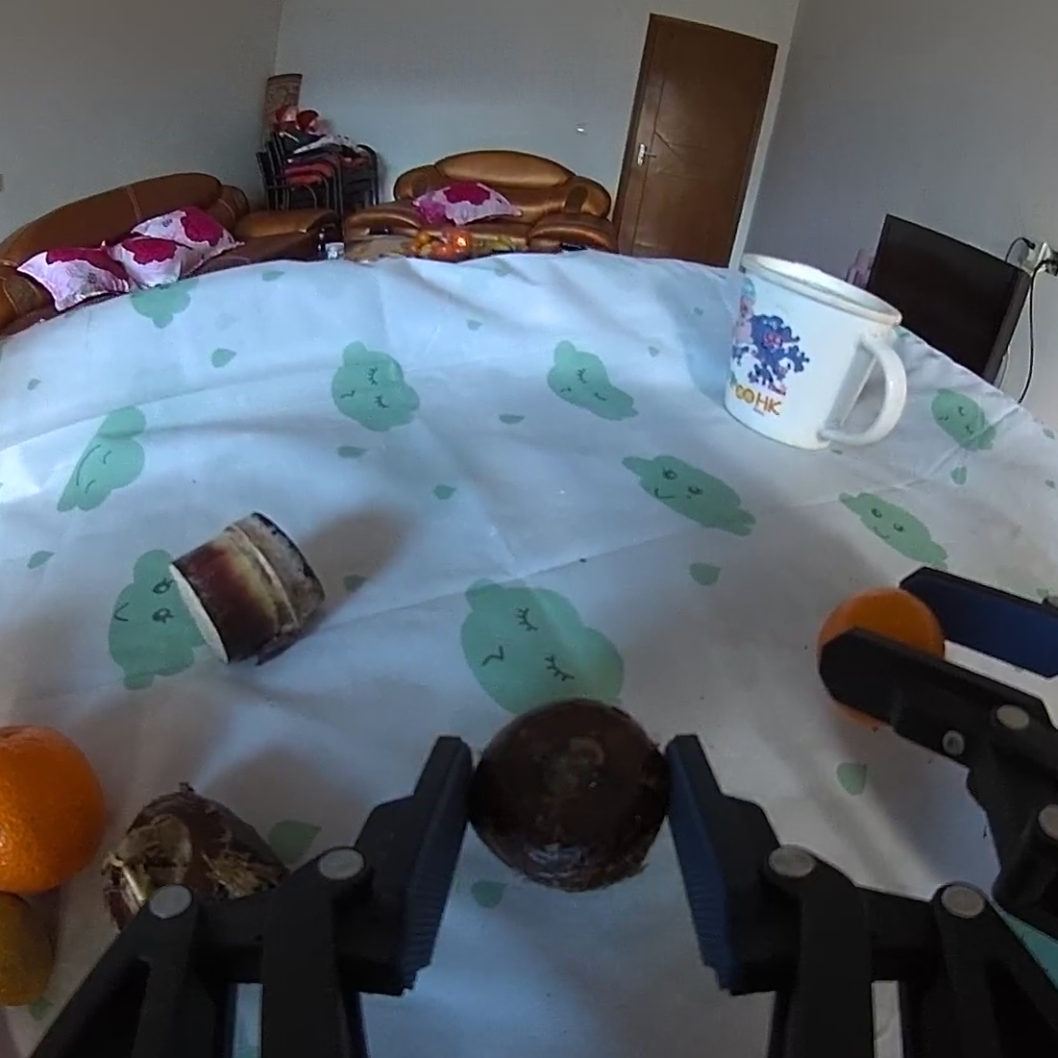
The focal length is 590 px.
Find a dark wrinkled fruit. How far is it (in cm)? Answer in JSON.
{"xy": [570, 789], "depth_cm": 10.7}
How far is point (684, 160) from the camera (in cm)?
313.3
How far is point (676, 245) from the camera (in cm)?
357.3
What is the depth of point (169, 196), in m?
1.92
